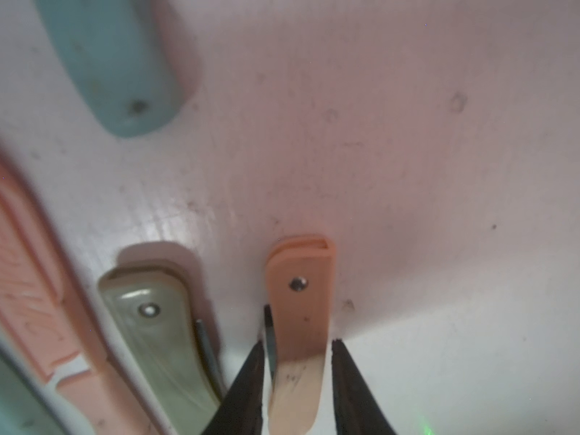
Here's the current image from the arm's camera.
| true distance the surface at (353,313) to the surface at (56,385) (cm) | 10.9 |
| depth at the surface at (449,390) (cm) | 13.2 |
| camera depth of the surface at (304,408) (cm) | 9.8 |
